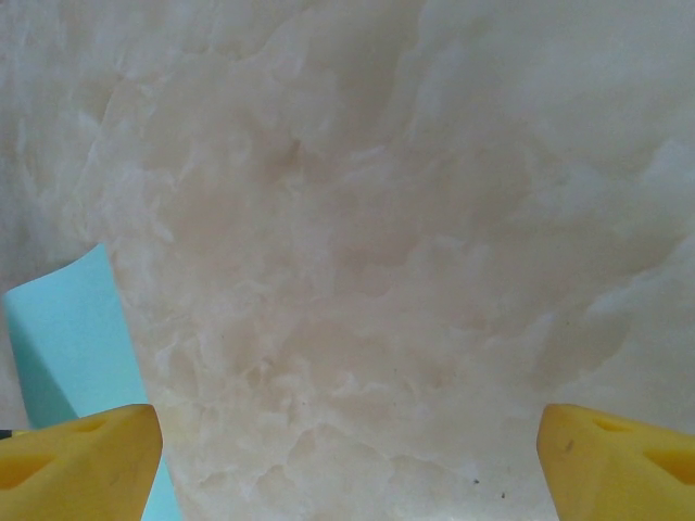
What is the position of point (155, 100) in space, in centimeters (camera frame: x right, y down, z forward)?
(-9.4, -8.1, 20.8)

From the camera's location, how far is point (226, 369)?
0.188 meters

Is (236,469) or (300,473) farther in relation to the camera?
(236,469)

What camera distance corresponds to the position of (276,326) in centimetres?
17.1

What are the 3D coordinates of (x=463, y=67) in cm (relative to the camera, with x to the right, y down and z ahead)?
(3.4, -5.8, 12.6)

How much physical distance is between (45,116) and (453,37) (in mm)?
272

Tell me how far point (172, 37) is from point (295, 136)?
0.308 ft

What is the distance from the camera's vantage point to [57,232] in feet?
0.891

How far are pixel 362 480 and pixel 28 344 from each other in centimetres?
27.9

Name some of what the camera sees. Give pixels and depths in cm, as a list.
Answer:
- paper plane (66, 337): 27.0 cm

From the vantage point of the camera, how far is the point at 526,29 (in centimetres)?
11.6

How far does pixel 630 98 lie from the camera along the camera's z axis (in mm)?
104

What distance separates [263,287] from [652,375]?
0.430ft

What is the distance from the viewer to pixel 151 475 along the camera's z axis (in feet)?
0.297

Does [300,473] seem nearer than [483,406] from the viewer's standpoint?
No

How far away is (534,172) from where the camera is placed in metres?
0.116

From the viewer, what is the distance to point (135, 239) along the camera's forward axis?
0.731ft

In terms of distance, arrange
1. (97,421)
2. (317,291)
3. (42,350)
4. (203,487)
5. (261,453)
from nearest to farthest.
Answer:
(97,421)
(317,291)
(261,453)
(203,487)
(42,350)
